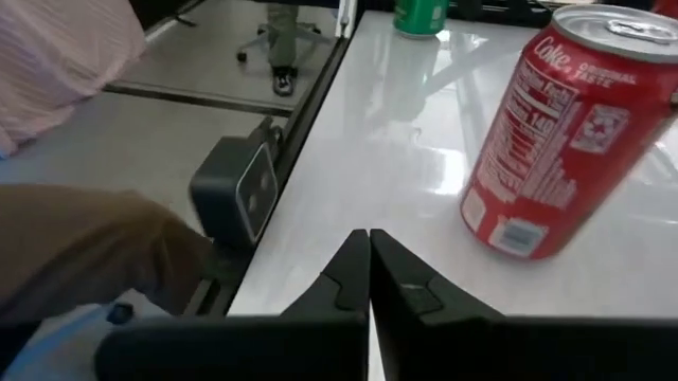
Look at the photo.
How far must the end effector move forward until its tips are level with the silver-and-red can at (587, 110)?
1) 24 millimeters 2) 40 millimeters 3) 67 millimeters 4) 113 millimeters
2
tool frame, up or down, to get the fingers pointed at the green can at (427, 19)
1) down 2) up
2
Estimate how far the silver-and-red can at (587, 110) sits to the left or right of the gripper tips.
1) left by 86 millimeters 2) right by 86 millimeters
2
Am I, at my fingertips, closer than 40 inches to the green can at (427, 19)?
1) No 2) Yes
2
